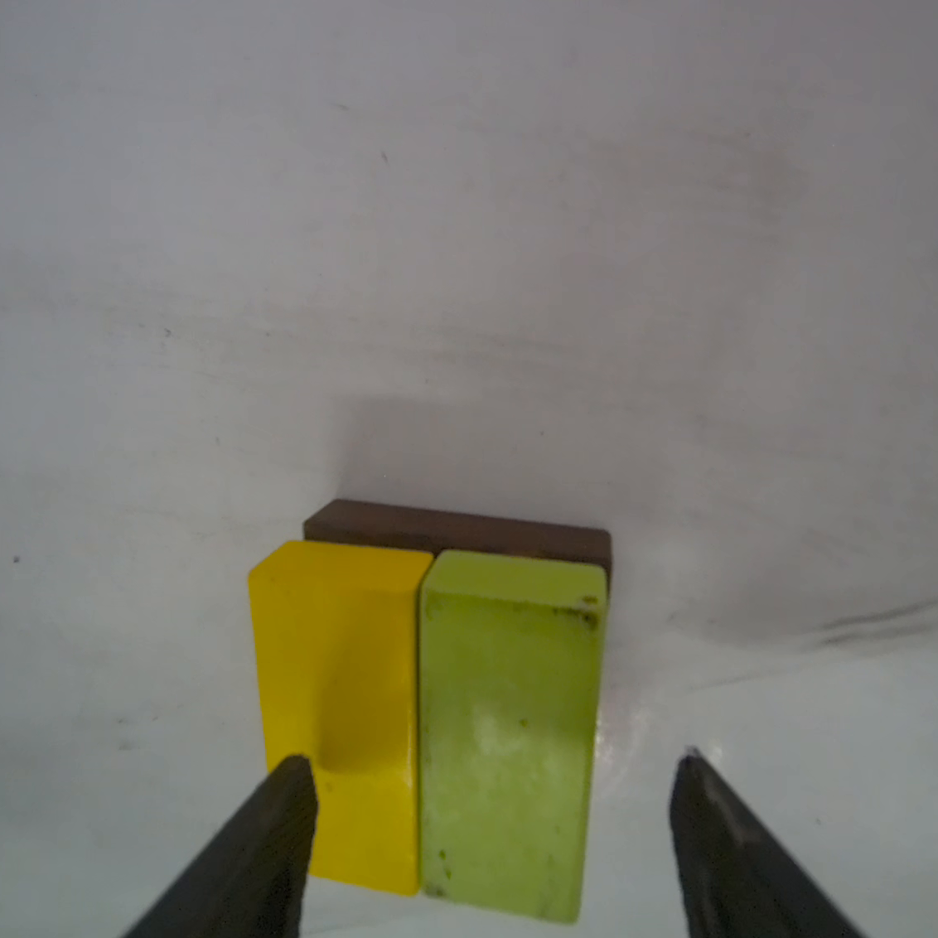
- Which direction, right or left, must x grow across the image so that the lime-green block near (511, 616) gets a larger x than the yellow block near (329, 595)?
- right
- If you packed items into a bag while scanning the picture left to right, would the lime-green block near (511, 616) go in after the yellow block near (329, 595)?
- yes
